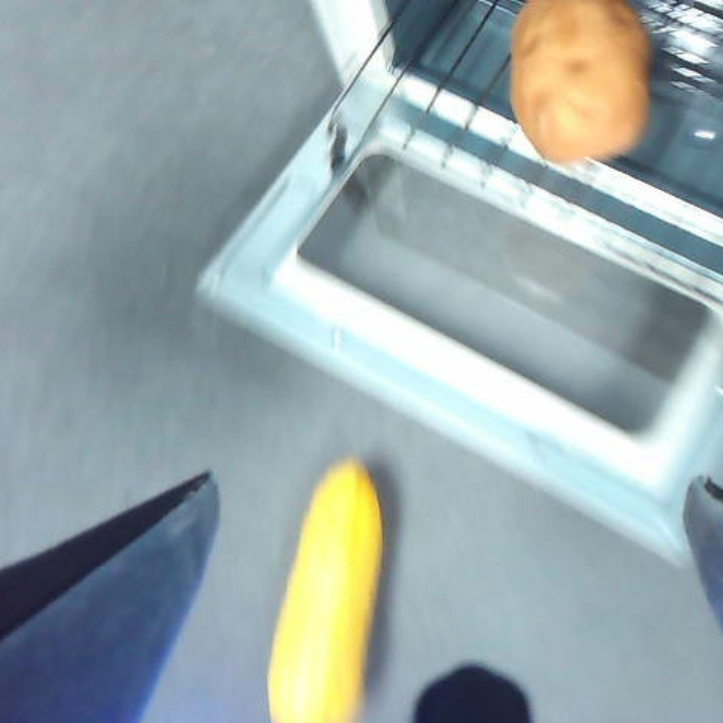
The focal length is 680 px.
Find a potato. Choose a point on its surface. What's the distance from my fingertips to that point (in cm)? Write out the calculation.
Where the fingertips would meet: pixel (463, 490), depth ~ 13.4 cm
Potato: pixel (580, 51), depth ~ 28.3 cm
Ahead = object depth - fingertip depth = 28.3 - 13.4 = 14.9 cm
Right of the fingertips ~ 4.9 cm
Down from the fingertips ~ -15.4 cm
Total distance = sqrt(ahead**2 + right**2 + down**2) = sqrt(14.9**2 + 4.9**2 + (-15.4)**2) = 22.0 cm
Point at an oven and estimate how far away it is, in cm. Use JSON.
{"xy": [583, 320], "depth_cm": 40.6}
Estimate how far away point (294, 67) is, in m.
0.455
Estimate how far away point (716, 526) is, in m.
0.104
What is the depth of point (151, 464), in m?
0.393
